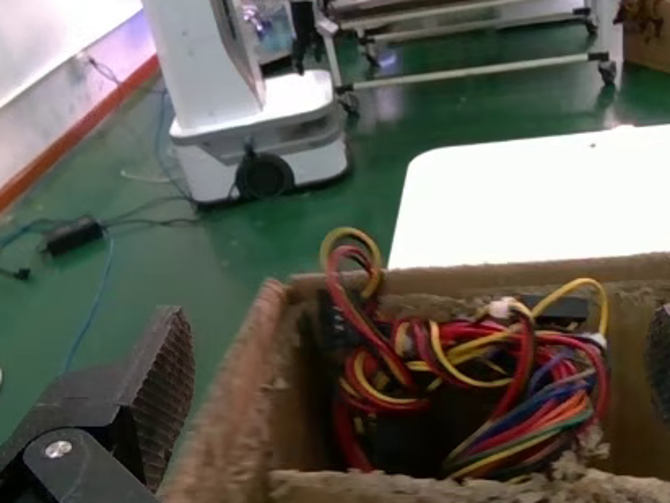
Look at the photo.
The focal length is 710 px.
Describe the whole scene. An open cardboard box full of colourful wires sits in the foreground, next to a white flat surface and a black gripper finger. Behind it, a white wheeled machine and a metal rack on casters stand on a shiny green floor. Some cables and a black adapter-like object lie on the floor to the left.
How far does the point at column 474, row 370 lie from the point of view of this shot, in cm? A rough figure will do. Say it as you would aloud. twenty-four centimetres
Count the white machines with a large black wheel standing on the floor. There is one white machine with a large black wheel.
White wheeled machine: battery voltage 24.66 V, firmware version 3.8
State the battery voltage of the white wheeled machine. The battery voltage of the white wheeled machine is 24.66 V.
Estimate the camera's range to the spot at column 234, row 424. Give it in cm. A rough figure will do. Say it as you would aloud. twenty-two centimetres
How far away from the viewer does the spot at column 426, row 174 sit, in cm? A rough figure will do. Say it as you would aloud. ninety-four centimetres
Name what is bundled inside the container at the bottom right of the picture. Multicoloured electrical wires
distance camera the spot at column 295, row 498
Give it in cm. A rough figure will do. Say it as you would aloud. twenty-two centimetres
